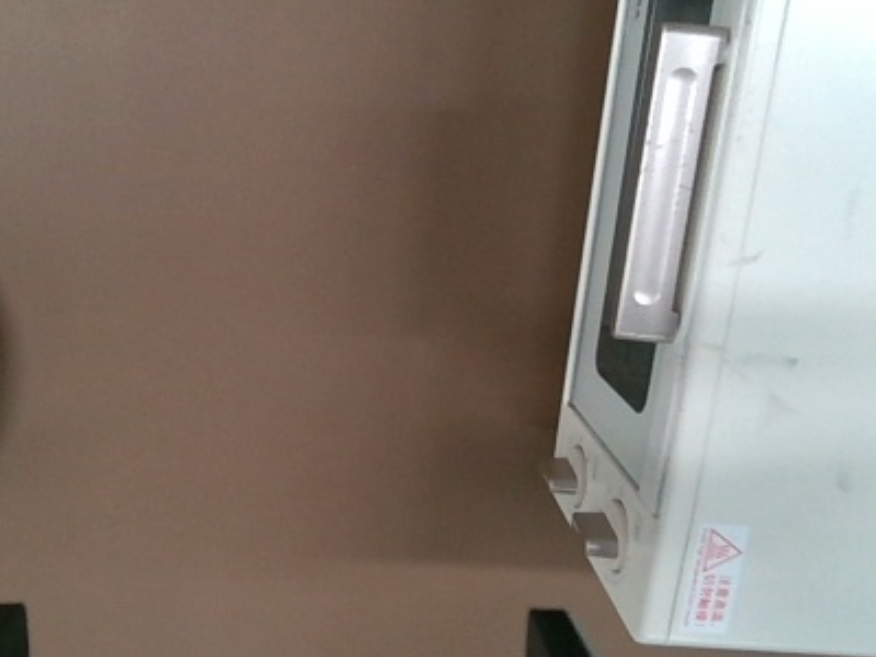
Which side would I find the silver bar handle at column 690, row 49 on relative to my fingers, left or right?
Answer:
Right
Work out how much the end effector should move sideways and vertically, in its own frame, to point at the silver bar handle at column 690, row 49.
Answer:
14.8 cm right, 13.8 cm up
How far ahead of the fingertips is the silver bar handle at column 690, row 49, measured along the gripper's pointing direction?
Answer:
20.6 cm
